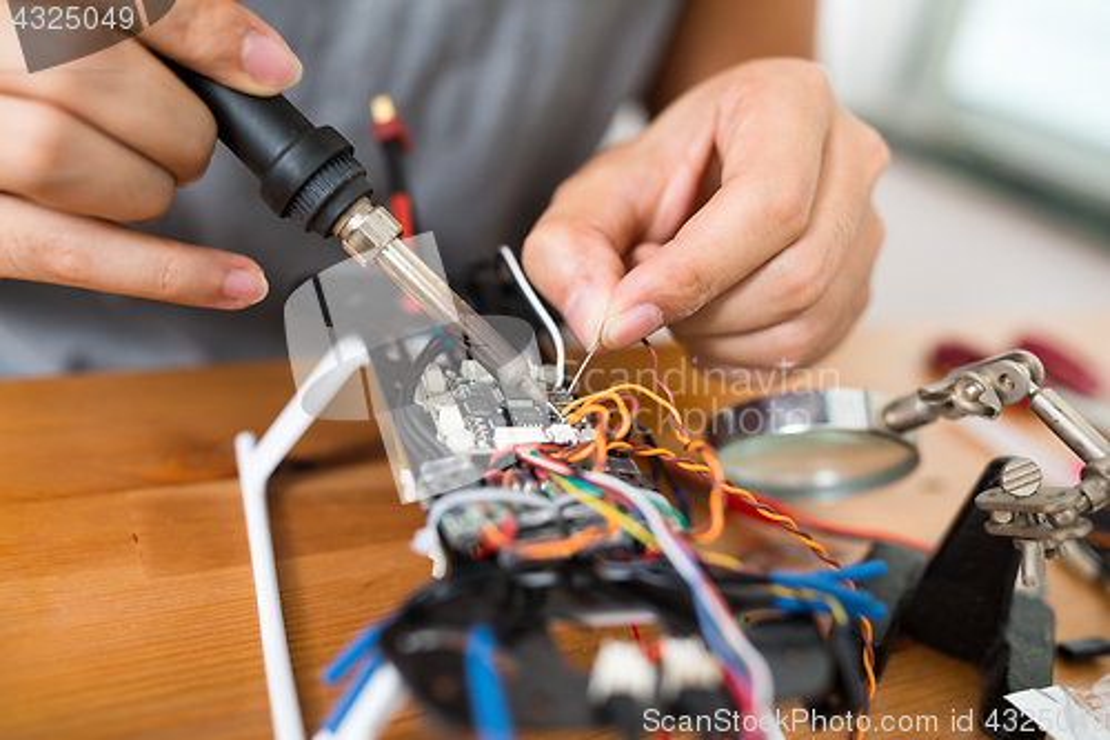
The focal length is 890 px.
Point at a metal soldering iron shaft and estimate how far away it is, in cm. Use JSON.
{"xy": [434, 296], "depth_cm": 26.7}
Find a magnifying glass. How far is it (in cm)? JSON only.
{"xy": [813, 443], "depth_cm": 32.8}
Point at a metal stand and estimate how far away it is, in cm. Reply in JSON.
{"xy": [971, 612], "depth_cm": 27.5}
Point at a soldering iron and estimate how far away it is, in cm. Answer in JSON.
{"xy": [347, 212], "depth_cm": 25.0}
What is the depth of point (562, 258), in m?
0.301
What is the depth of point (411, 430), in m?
0.249
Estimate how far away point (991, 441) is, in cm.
41.4
